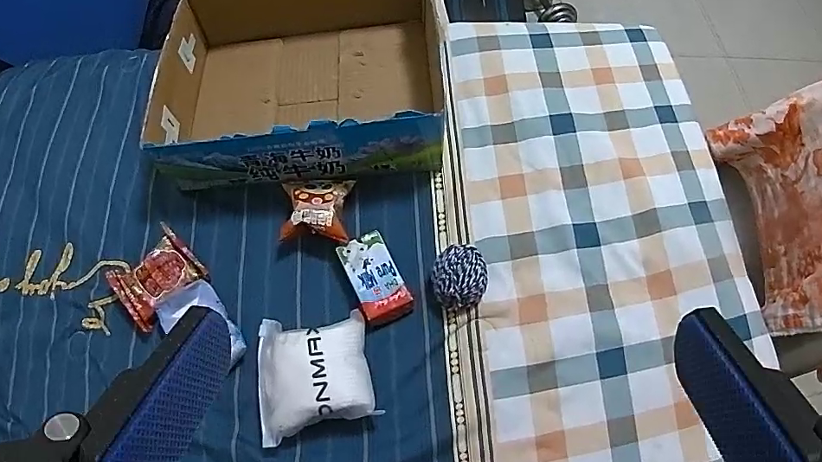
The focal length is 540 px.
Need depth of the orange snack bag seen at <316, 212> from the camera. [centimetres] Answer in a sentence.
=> Seen from the camera, the orange snack bag seen at <316, 212> lies at a depth of 53.6 cm.
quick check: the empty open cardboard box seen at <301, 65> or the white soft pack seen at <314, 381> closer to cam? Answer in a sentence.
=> From the camera's viewpoint, the closer of the empty open cardboard box seen at <301, 65> and the white soft pack seen at <314, 381> is the white soft pack.
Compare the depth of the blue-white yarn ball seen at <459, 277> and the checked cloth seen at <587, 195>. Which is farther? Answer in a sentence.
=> In this photo, of the blue-white yarn ball seen at <459, 277> and the checked cloth seen at <587, 195>, the more distant one is the checked cloth.
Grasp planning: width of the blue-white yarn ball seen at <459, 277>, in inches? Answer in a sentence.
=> The blue-white yarn ball seen at <459, 277> measures 2.1 in across.
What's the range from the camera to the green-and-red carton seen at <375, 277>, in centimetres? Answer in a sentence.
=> In camera coordinates, the green-and-red carton seen at <375, 277> has a depth of 52.2 cm.
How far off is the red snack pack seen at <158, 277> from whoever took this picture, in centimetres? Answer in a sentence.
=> In this image, the depth of the red snack pack seen at <158, 277> is roughly 50.8 cm.
